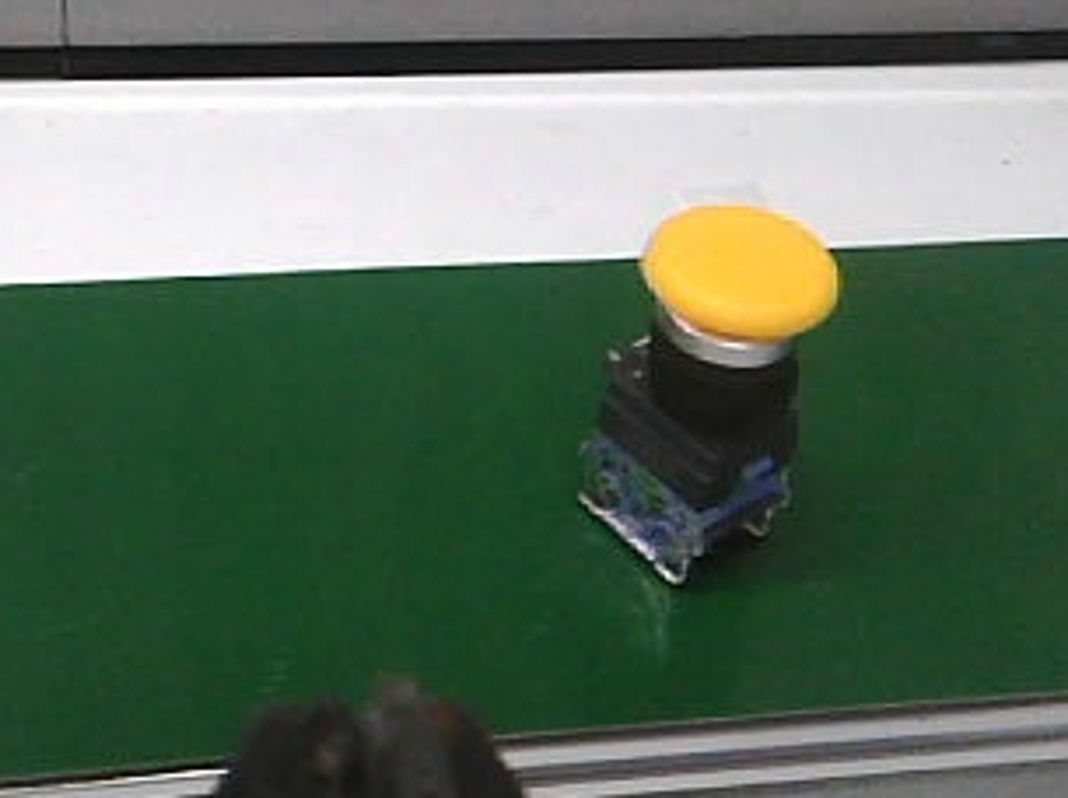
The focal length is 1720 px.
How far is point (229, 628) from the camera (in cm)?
35.8
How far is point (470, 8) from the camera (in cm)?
62.9
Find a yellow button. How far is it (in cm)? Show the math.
Position in the image: (747, 274)
Opposite edges: (646, 274), (838, 274)
Apparent size = 838 - 646 = 192 px
True size: about 3.7 cm
Depth = focal length * true size / apparent size = 1720 * 3.7 / 192 = 33.1 cm
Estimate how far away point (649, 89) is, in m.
0.653
